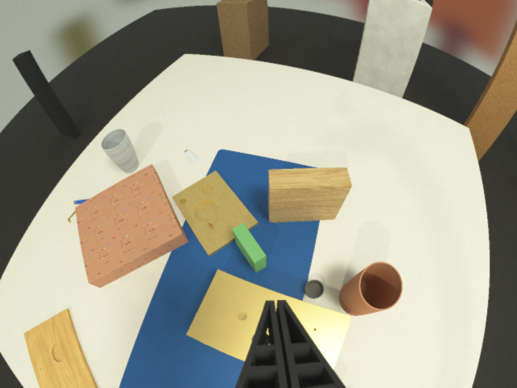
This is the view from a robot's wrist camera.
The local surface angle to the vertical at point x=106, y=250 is 90°.
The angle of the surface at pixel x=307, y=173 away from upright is 90°.
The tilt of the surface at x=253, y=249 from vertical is 90°.
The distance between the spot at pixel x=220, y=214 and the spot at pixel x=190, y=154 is 171 millimetres.
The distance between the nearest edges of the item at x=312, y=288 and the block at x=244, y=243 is 73 millimetres.
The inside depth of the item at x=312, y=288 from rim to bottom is 10 millimetres.
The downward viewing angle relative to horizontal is 58°.
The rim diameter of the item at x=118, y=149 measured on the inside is 61 millimetres.
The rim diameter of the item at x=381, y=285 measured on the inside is 63 millimetres.
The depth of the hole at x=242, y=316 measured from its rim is 8 millimetres.
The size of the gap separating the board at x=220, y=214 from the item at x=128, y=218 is 8 millimetres.
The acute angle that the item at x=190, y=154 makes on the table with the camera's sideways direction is 48°.
